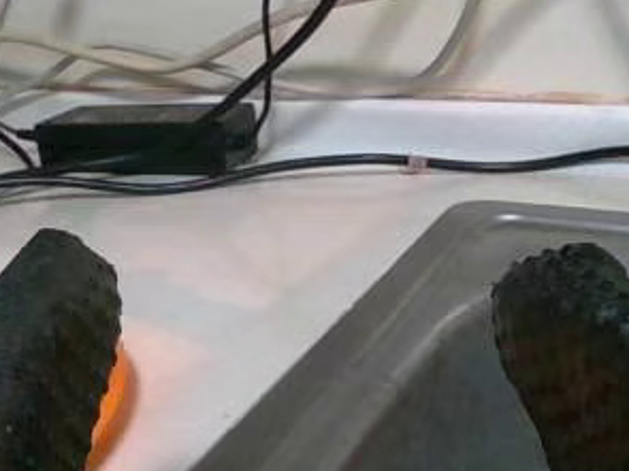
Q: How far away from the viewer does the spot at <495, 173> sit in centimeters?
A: about 46.9cm
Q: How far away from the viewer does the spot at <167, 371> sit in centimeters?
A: about 29.4cm
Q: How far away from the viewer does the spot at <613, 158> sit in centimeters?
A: about 45.4cm
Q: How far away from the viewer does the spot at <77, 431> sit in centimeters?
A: about 8.3cm
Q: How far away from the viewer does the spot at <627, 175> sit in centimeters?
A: about 44.7cm
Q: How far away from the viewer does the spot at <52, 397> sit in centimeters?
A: about 7.5cm
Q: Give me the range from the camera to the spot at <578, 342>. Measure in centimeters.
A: about 8.8cm
